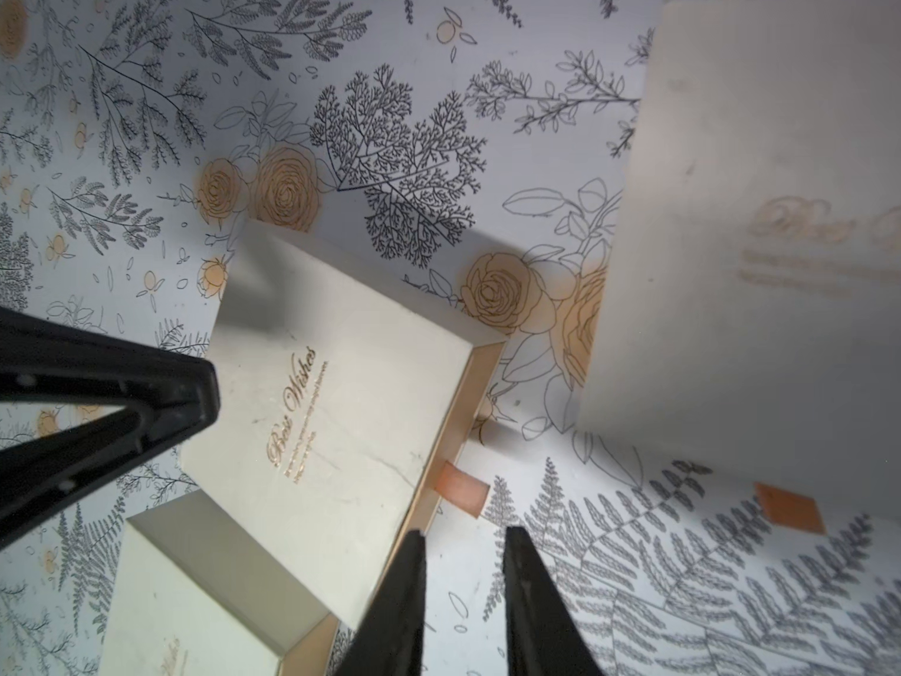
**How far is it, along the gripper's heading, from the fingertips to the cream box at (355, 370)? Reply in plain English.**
Projected onto the approach axis, the distance from the fingertips to the cream box at (355, 370) comes to 0.039 m.

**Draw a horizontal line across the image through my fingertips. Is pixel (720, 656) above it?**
No.

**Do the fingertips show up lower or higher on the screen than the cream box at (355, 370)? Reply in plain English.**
The fingertips are lower in the image.

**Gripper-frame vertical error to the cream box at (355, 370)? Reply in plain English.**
In the gripper's frame, the cream box at (355, 370) sits relative to its pointing line, up or down, at 0.023 m up.

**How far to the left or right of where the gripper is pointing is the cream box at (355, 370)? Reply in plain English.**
The off-center distance of the cream box at (355, 370) from the gripper centerline is 0.033 m left.

